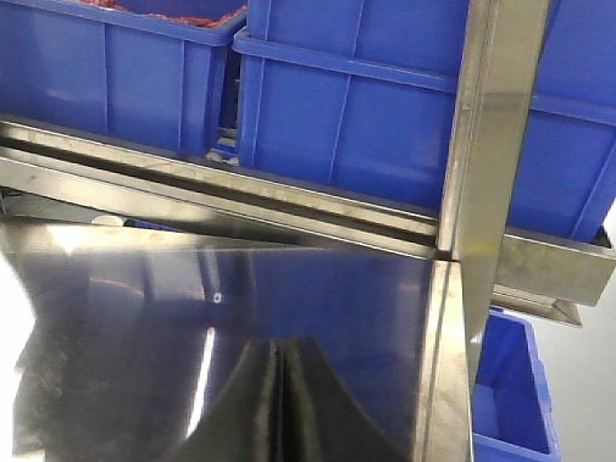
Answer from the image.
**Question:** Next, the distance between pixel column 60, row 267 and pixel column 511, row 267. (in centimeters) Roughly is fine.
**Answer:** Just about 50 centimeters.

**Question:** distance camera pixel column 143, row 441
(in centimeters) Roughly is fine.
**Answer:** Its depth is about 43 centimeters.

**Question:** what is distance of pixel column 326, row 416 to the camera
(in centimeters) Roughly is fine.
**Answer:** Roughly 9 centimeters.

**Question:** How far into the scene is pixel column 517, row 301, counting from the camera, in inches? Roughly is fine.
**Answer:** Roughly 29 inches.

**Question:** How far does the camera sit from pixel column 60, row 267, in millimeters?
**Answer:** That's 607 millimeters.

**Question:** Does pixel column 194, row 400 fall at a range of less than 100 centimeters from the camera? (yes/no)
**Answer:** Yes.

